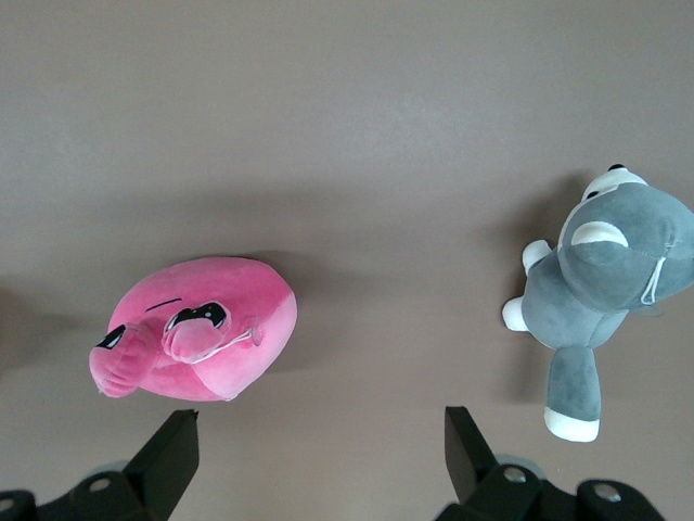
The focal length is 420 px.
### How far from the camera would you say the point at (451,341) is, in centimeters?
51.6 cm

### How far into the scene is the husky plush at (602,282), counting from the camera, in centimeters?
35.9 cm

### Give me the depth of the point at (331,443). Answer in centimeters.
55.1 cm

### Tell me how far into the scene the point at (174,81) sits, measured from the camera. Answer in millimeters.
443 mm

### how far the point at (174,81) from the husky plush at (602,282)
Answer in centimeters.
46.3 cm

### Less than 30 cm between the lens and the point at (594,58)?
No

